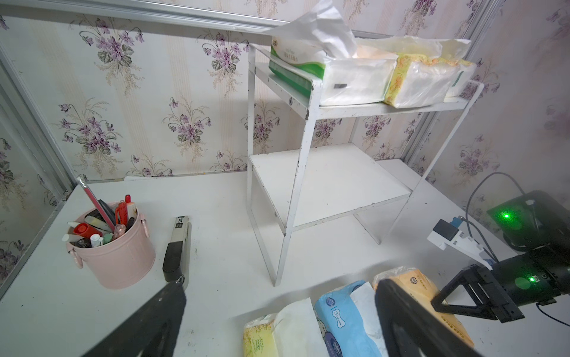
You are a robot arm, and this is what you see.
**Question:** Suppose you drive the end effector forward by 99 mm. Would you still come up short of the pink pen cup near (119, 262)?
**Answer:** Yes

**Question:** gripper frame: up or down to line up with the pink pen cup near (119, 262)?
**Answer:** Down

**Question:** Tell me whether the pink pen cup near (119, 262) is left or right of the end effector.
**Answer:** Left

